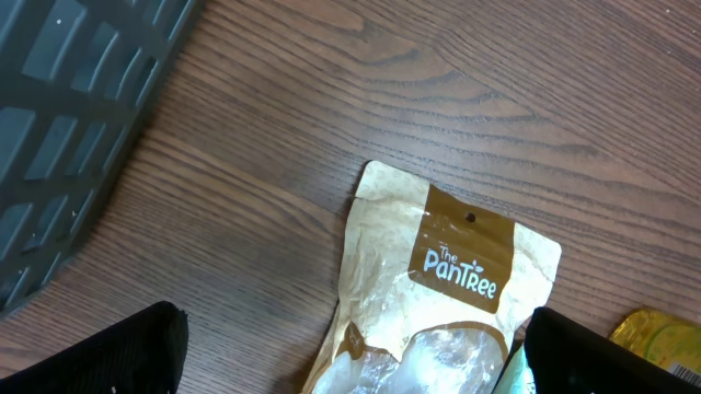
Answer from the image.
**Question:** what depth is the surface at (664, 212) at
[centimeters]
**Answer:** 26.0 cm

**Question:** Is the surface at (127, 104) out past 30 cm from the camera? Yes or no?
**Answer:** No

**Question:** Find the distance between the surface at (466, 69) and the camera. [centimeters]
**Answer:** 23.7 cm

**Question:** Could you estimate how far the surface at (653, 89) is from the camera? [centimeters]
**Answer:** 25.1 cm

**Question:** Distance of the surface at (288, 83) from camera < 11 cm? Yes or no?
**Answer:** No

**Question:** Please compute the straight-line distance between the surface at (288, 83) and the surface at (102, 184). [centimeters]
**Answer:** 12.6 cm

